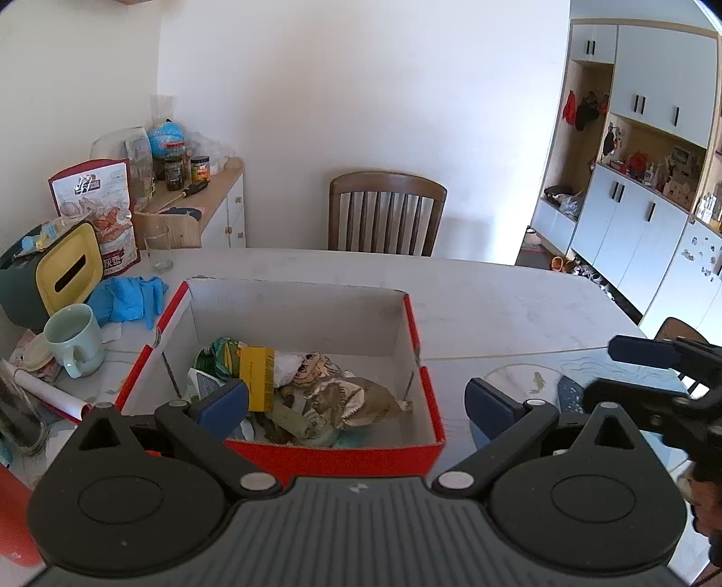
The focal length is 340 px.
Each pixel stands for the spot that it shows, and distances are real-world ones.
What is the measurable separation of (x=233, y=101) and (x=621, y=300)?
273.5cm

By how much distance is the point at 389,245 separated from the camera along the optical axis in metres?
1.36

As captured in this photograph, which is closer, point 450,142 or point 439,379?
point 439,379

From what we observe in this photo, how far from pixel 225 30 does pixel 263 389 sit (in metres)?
1.21

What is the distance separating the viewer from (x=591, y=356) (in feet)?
1.66

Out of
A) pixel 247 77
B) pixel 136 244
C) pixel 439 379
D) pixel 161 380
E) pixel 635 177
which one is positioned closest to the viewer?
pixel 161 380

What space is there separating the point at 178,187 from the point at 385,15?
3.058 ft

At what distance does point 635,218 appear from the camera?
5.725 feet

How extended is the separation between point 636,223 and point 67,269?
283.5cm

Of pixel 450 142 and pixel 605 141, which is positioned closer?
pixel 450 142

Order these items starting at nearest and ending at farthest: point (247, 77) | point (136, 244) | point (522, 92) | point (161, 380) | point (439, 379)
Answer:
point (161, 380) < point (439, 379) < point (136, 244) < point (247, 77) < point (522, 92)

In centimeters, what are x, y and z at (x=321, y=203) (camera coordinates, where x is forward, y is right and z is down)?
(129.3, -14.3, -38.1)

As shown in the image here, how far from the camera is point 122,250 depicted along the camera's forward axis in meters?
0.54

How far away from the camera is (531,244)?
2.81 metres

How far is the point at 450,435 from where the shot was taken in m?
0.37

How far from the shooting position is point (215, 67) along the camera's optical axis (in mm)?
913

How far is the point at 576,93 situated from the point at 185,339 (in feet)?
11.58

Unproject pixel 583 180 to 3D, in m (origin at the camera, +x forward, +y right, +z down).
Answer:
(2.492, 2.107, -1.120)

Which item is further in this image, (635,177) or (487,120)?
(635,177)

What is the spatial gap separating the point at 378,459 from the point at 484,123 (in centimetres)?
134.3

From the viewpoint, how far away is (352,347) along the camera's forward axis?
1.478 feet

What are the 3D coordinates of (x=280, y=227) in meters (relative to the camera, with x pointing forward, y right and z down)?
(1.323, -0.311, -0.296)

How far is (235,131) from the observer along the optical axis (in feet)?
3.52
